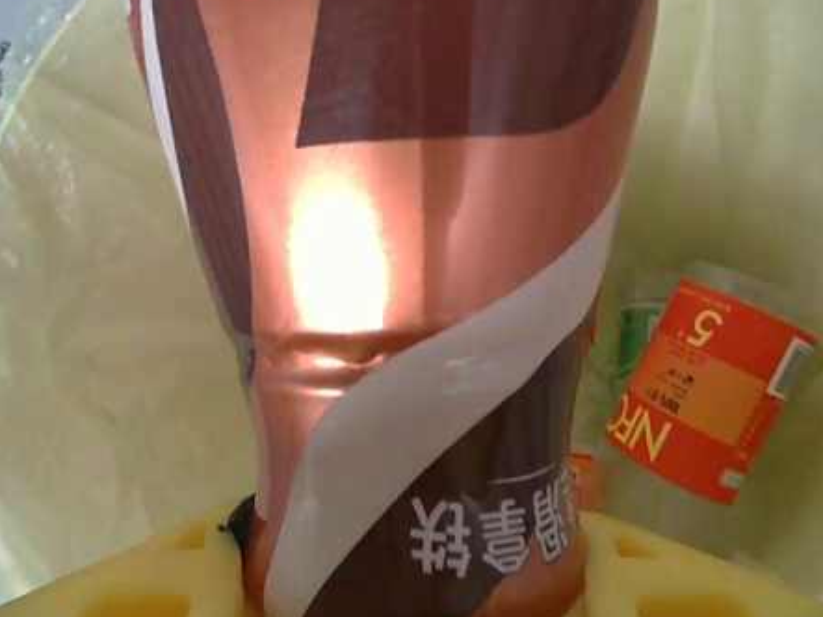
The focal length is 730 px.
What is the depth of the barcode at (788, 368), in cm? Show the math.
Physical size ≈ 2.3 cm
Edges: (774, 395), (804, 342)
Apparent size = √((804 − 774)² + (395 − 342)²) = 61 px
Depth = focal length × physical size ÷ apparent size = 730 × 2.3 ÷ 61 = 27.5 cm
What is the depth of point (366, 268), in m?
0.06
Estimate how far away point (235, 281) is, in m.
0.07
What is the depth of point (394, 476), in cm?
6.4
